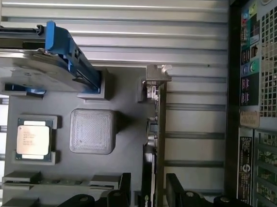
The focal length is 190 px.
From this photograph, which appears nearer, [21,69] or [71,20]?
[21,69]

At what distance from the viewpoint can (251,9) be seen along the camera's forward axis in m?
0.23

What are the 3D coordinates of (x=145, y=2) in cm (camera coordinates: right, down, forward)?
(1.0, -14.7, 27.8)

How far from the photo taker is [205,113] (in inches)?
10.69

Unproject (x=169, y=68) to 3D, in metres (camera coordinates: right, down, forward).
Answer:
(0.023, -0.026, 0.143)

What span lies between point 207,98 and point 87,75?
0.574 ft

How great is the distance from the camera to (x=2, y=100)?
10.49 inches

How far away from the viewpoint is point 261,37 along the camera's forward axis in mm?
214

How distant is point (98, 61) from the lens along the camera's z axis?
274mm

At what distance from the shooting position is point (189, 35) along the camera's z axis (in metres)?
0.28

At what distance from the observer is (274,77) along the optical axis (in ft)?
0.63

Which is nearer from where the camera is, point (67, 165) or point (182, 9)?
point (67, 165)

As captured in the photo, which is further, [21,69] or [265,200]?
[265,200]

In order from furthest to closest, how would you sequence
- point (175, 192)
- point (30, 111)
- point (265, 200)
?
1. point (30, 111)
2. point (265, 200)
3. point (175, 192)

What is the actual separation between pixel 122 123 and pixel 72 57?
14.9 centimetres

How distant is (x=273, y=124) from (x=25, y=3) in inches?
13.95

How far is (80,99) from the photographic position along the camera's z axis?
10.34 inches

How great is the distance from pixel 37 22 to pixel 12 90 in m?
0.12

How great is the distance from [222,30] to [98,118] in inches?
9.58

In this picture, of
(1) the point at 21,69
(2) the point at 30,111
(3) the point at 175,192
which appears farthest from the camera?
(2) the point at 30,111

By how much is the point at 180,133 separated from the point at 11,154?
0.24m

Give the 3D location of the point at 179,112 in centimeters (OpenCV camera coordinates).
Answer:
(5.8, 1.3, 27.1)

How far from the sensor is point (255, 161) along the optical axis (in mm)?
244
